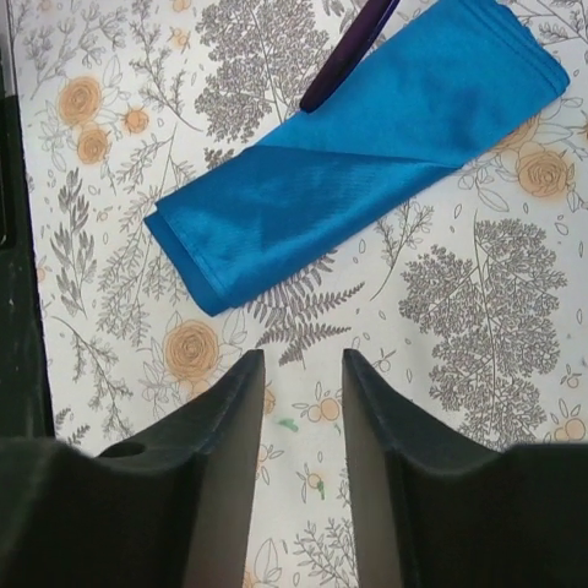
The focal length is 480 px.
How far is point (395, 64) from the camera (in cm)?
28.8
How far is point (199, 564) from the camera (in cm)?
6.2
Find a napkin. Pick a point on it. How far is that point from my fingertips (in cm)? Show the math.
Where the fingertips would meet: at (302, 361), depth ≈ 14.9 cm
Napkin: at (466, 74), depth ≈ 27.5 cm
Forward = object depth - fingertip depth = 27.5 - 14.9 = 12.6 cm
Right of the fingertips ≈ 9.3 cm
Down from the fingertips ≈ -14.9 cm
Total distance = sqrt(forward^2 + right^2 + down^2) = sqrt(12.6^2 + 9.3^2 + (-14.9)^2) = 21.6 cm
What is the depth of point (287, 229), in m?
0.286
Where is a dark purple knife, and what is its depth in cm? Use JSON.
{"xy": [375, 17], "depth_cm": 24.4}
